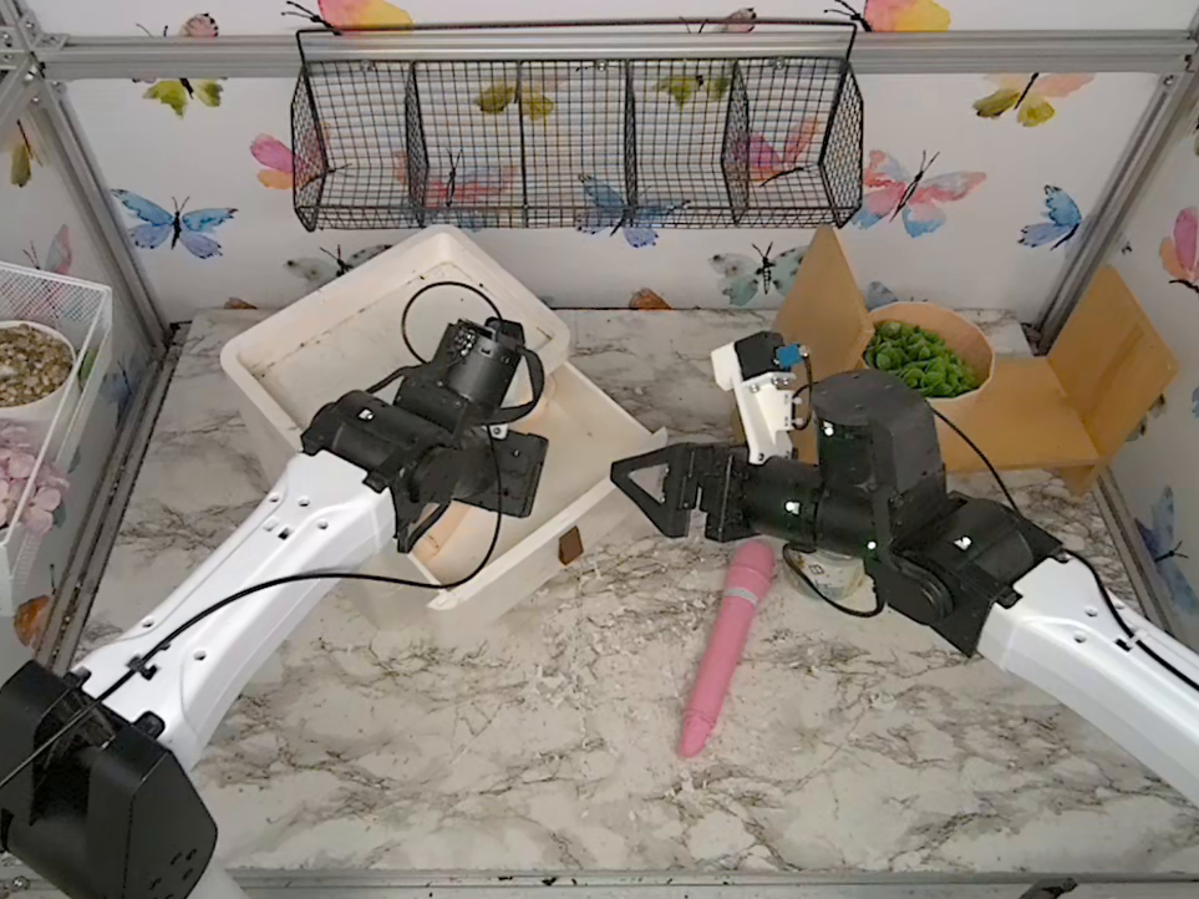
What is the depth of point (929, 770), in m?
0.877
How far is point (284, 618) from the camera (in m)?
0.503
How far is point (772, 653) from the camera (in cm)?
95.0
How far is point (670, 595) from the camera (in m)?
0.994
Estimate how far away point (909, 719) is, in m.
0.907
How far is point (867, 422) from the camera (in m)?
0.556
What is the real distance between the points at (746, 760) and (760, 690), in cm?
7.3
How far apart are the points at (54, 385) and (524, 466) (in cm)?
36.9
